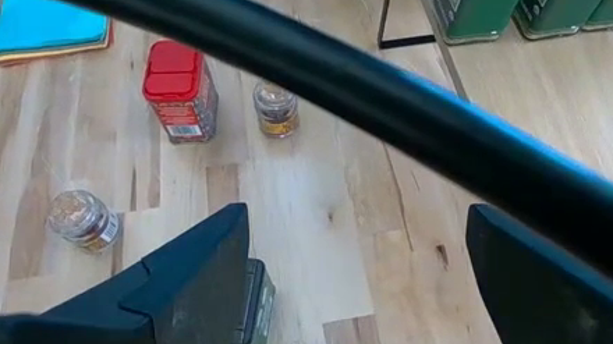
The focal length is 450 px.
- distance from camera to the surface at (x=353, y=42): 50.9 cm
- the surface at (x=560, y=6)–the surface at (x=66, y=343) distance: 33.1 cm
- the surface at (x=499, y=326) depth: 9.2 cm
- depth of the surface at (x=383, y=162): 44.2 cm
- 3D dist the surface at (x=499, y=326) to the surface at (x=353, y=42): 45.4 cm
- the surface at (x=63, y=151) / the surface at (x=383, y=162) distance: 32.1 cm
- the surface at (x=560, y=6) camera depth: 28.4 cm
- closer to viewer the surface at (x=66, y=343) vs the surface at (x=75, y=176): the surface at (x=66, y=343)
